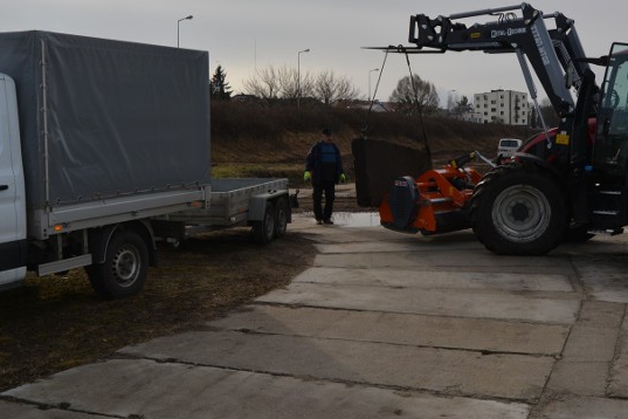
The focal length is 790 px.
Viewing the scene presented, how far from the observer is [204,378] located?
5.89 meters

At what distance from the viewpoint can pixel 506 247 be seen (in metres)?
10.7

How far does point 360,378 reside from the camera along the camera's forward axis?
5759 millimetres

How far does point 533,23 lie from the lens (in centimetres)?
1140

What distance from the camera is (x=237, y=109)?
175ft

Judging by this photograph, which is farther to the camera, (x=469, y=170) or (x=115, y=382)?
(x=469, y=170)

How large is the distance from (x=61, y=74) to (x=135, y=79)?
1.18m

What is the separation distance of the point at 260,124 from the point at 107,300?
45071mm

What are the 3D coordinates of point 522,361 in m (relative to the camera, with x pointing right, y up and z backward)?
(1.59, -1.16, -6.01)

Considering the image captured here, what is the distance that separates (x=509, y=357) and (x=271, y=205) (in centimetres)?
698

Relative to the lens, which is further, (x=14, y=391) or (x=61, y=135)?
(x=61, y=135)

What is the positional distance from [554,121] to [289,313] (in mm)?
7087

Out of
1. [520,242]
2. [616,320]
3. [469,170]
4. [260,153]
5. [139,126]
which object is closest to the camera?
[616,320]

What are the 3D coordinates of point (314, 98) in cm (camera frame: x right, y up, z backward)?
(2, 1003, -7175)

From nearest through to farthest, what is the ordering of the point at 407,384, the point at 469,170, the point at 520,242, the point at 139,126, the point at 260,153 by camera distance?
the point at 407,384 < the point at 139,126 < the point at 520,242 < the point at 469,170 < the point at 260,153

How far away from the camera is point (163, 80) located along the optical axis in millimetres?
9150

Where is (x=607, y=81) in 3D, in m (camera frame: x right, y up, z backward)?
(3.72, 1.62, -9.72)

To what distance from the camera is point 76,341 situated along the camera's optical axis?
7.09 m

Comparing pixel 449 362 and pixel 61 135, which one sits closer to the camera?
pixel 449 362

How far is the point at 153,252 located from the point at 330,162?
628 cm

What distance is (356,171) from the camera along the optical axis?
43.4ft

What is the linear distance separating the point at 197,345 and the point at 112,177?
7.55 ft

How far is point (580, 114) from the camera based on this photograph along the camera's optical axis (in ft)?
34.2
